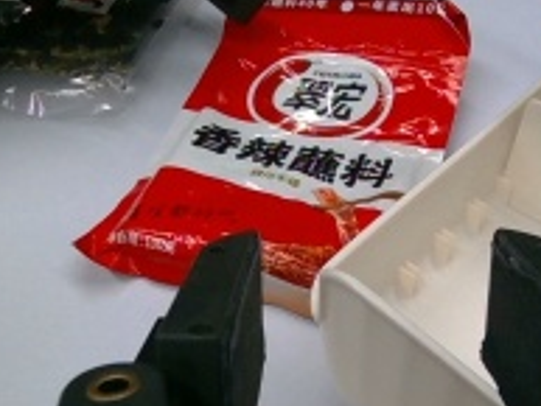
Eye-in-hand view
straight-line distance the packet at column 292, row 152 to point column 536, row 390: 26 centimeters
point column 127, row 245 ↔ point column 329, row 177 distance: 10 centimeters
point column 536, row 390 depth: 8 centimeters
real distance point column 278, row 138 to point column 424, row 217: 12 centimeters
